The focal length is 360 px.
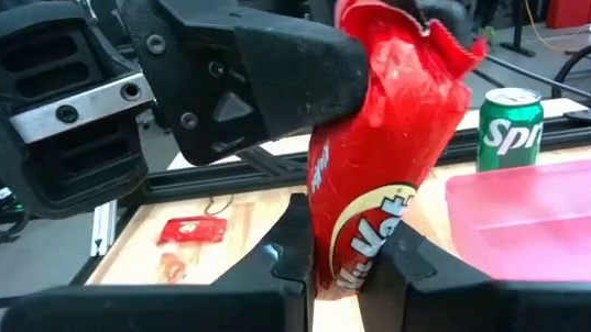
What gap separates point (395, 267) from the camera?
0.07 metres

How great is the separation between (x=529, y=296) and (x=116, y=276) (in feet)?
1.53

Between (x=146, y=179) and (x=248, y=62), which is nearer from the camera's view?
(x=248, y=62)

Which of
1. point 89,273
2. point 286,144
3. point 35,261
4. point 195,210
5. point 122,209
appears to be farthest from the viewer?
point 35,261

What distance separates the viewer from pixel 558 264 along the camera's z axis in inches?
13.04

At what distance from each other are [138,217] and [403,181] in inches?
21.04

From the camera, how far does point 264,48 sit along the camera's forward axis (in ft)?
0.25

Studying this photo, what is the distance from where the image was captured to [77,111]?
118 mm

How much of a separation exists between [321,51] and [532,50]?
14.957ft

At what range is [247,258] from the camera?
2.65 inches

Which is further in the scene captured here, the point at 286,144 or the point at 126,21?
the point at 286,144

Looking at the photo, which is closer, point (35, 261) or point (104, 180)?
point (104, 180)

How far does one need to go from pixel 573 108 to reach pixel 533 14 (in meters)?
4.40

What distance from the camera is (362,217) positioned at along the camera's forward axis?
7.5 cm

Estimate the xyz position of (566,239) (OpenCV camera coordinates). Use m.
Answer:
(0.275, 0.074, 0.356)

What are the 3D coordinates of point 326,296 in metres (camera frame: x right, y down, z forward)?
(0.008, 0.032, 0.090)

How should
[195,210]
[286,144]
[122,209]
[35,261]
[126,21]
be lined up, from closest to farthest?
[126,21], [195,210], [122,209], [286,144], [35,261]

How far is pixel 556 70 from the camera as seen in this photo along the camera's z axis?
2994 mm

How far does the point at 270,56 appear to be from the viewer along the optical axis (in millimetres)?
75

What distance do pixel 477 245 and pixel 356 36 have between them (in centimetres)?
28.5

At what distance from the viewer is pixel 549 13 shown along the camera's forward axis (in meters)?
3.91

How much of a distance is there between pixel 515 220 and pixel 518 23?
14.666 ft

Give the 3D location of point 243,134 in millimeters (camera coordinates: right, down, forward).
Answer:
(-15, -9, 104)
